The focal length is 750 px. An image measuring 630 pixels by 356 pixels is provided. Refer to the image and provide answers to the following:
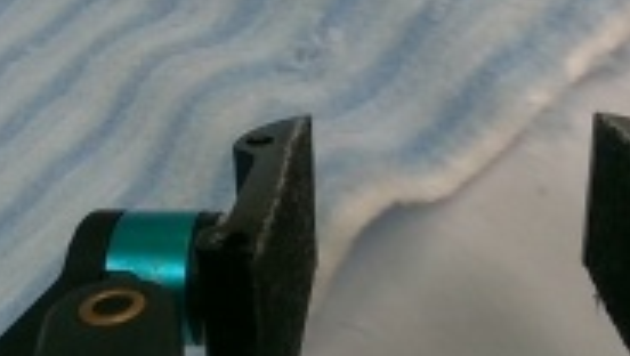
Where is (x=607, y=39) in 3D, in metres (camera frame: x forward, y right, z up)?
(0.158, 0.065, 0.031)

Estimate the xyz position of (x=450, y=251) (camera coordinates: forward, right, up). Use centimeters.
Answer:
(14.1, 2.6, -1.4)

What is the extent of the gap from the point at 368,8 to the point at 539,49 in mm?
40

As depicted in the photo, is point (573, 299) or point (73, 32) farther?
point (73, 32)

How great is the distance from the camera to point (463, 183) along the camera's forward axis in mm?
147

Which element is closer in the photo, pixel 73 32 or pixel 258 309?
pixel 258 309

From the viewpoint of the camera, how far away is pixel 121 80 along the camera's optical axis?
6.61 inches

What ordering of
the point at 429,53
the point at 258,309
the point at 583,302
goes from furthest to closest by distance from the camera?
the point at 429,53 → the point at 583,302 → the point at 258,309

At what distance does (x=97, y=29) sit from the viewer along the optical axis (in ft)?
0.584

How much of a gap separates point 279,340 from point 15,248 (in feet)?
0.266

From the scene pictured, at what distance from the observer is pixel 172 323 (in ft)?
0.223

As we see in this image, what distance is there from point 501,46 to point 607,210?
74 mm

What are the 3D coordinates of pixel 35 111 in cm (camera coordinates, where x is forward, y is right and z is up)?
(16.9, -6.1, 1.5)

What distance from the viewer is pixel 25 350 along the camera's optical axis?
70 millimetres

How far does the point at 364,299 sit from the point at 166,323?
0.076 meters

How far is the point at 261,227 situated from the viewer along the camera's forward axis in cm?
7.6

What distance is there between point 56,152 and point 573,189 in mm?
106

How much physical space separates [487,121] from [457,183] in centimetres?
1.6

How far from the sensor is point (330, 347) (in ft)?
0.447

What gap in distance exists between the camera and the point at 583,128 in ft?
0.488

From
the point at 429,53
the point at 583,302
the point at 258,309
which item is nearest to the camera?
the point at 258,309

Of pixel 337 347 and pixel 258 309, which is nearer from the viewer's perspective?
pixel 258 309

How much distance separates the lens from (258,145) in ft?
0.314
